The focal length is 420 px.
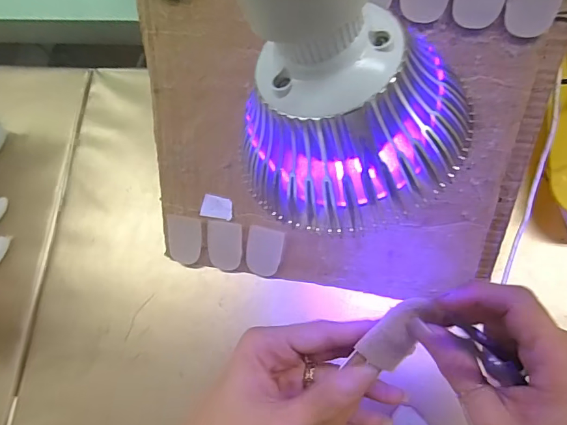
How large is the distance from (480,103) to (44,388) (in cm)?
45.6

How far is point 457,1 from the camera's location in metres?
0.283

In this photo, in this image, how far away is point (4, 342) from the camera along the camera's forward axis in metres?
0.427

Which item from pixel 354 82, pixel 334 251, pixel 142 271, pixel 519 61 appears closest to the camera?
pixel 354 82

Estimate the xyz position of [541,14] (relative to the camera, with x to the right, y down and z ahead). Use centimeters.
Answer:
(16.8, -12.7, 27.3)

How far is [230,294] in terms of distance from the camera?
40.0cm

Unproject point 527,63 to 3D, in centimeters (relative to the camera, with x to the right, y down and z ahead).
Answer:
(17.1, -10.2, 29.0)

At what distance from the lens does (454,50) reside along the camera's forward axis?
0.299 meters

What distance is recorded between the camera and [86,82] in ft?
1.658

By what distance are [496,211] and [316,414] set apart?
229 mm

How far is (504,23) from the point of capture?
282 mm

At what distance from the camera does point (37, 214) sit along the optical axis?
18.46 inches

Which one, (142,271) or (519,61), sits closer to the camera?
(519,61)

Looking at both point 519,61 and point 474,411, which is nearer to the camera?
point 474,411

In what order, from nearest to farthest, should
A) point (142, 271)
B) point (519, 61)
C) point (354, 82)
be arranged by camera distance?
1. point (354, 82)
2. point (519, 61)
3. point (142, 271)

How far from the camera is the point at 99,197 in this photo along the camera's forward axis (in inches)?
18.12

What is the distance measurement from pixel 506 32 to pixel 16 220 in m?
0.484

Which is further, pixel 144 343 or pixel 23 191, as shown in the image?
pixel 23 191

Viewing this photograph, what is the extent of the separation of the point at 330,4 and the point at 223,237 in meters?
0.305

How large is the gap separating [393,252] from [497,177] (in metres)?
0.102

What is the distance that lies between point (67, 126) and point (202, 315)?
267 millimetres

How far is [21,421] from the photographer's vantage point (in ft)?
1.304

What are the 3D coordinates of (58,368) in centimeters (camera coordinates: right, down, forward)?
(-21.1, 15.0, 40.5)
